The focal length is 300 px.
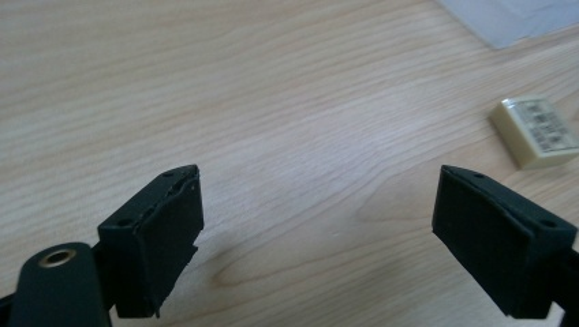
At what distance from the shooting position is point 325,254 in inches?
4.42

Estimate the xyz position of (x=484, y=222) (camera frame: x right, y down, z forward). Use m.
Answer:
(0.048, 0.015, 0.072)

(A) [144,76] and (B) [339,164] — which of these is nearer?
(B) [339,164]

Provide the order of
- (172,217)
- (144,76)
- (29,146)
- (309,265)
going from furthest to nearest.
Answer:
(144,76) > (29,146) > (309,265) > (172,217)

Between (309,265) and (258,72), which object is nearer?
(309,265)

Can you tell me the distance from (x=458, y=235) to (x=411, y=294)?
0.036 metres

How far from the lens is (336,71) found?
0.160 meters

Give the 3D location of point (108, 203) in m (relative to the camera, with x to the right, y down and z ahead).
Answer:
(-0.073, 0.016, 0.119)

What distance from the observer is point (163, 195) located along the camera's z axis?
0.074 meters

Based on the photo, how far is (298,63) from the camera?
163mm

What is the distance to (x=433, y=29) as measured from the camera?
18.1 cm

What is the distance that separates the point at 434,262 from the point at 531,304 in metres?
0.048

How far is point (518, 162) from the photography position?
133mm

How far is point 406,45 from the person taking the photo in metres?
0.173

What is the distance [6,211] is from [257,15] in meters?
0.158

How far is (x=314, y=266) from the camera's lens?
11.0cm

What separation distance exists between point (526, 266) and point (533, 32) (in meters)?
0.178
